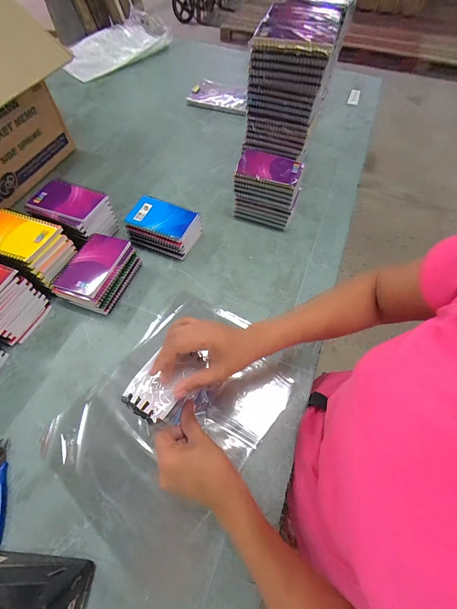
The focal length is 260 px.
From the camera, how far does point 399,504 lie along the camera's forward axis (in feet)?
0.581

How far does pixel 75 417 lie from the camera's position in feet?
1.332

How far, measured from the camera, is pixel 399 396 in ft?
0.698

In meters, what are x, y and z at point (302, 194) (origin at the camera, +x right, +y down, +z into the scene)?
(0.181, -0.271, 0.653)

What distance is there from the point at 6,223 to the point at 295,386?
0.592 metres

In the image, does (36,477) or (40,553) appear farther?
(36,477)

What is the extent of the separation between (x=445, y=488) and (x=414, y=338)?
112mm

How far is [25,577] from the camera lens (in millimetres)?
281

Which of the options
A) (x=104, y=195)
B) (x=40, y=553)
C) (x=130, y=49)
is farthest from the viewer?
(x=130, y=49)

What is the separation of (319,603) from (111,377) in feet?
1.220

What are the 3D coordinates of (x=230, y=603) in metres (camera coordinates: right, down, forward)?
(0.003, 0.354, 0.313)

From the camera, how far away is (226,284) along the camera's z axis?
540mm

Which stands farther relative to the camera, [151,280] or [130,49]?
[130,49]

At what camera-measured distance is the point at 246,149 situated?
1.933ft

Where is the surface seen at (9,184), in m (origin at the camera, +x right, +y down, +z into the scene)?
(-0.518, -0.284, 0.626)

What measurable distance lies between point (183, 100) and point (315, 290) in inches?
32.52

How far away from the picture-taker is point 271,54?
1.431ft

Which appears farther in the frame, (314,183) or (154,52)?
(154,52)

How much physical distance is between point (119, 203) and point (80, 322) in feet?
1.157

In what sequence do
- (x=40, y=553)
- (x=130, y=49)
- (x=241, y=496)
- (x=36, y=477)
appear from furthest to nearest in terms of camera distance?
(x=130, y=49), (x=36, y=477), (x=40, y=553), (x=241, y=496)

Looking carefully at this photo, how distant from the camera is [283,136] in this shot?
542 millimetres

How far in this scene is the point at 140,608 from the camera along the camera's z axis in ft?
1.016

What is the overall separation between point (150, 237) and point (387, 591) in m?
0.559
